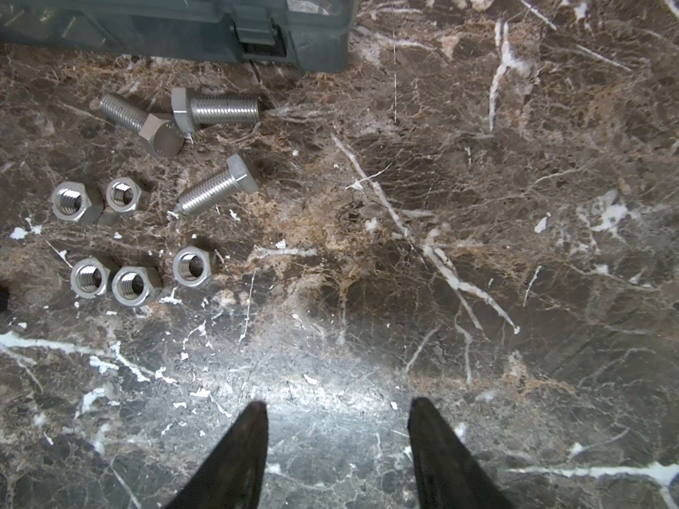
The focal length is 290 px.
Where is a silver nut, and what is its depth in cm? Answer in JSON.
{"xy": [78, 205], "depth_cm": 19.3}
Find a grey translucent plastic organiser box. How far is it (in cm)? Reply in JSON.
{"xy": [296, 32], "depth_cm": 15.3}
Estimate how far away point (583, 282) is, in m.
0.191
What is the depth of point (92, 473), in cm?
19.1
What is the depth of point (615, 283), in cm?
19.1
